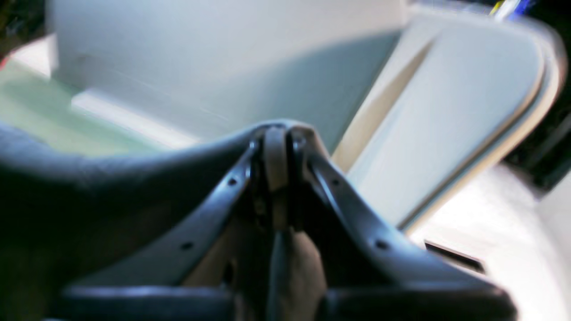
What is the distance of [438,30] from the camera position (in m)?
0.415

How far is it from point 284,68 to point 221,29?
0.491ft

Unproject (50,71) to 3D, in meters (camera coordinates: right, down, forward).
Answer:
(-0.608, -0.232, 0.622)

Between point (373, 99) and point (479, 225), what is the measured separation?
0.672 meters

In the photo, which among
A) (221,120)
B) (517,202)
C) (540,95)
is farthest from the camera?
(517,202)

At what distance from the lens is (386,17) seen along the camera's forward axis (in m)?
0.434

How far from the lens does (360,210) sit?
69 mm

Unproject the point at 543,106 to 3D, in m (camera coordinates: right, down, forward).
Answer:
(0.224, -0.047, 0.209)

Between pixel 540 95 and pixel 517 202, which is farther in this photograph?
pixel 517 202

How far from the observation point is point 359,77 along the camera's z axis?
19.39 inches

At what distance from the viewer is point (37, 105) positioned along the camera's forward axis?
0.526 m

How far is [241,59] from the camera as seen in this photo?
1.706ft

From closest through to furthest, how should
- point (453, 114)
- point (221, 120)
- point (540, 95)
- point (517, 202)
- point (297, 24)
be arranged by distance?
point (540, 95) < point (453, 114) < point (297, 24) < point (221, 120) < point (517, 202)

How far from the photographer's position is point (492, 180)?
3.814ft

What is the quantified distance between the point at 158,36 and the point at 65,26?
23.7 centimetres

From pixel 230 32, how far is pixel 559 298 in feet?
3.763

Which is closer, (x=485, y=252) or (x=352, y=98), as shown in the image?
(x=352, y=98)

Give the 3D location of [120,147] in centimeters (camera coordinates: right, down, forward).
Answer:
(-36.2, -3.0, 53.2)

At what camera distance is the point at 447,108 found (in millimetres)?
323

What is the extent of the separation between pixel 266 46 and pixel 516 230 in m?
1.086

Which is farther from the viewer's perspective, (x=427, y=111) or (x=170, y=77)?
(x=170, y=77)

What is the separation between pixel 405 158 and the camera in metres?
0.373

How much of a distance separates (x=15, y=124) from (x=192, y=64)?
362mm
